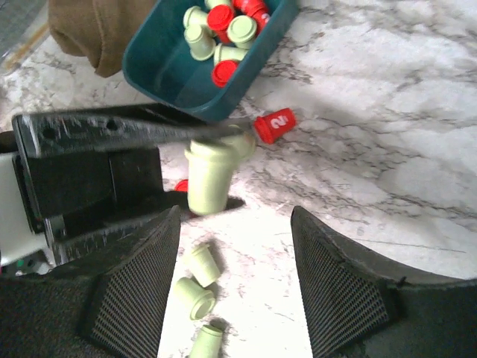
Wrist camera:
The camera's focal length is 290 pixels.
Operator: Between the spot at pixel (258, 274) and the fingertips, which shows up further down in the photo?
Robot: the spot at pixel (258, 274)
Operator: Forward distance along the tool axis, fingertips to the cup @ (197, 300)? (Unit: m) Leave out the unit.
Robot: 0.019
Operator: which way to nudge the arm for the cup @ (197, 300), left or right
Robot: left
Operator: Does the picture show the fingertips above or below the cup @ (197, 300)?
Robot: above
